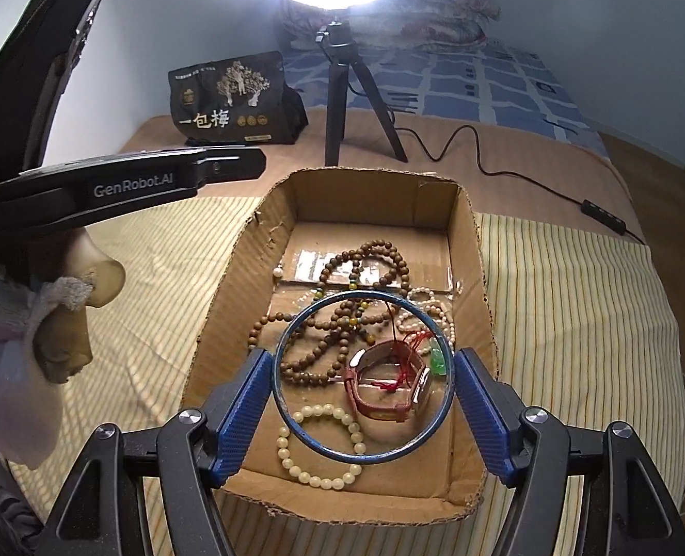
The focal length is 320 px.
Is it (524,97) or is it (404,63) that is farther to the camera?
(404,63)

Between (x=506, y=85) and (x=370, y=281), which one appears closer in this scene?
(x=370, y=281)

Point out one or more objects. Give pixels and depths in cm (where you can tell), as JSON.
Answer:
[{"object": "blue ring", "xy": [287, 334]}, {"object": "box", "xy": [476, 256], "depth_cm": 21.1}]

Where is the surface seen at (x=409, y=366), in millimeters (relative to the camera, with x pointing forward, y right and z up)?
(213, 46, -62)

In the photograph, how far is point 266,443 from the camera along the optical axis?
0.640 feet

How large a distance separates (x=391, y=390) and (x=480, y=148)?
36.7 cm

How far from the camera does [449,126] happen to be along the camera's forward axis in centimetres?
44.6

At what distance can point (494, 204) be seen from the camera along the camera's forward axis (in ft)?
1.074

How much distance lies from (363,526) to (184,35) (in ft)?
3.239

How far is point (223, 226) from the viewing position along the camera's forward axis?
1.122 ft

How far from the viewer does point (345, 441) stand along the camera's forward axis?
19.3 cm

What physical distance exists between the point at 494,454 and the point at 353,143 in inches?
17.33

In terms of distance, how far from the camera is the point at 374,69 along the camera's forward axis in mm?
702

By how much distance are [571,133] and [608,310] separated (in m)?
0.442

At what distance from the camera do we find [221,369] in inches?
7.85

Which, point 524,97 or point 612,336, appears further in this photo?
point 524,97

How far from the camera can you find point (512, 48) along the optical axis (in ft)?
3.153

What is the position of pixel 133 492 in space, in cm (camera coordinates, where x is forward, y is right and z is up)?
(5.5, -5.6, -5.6)
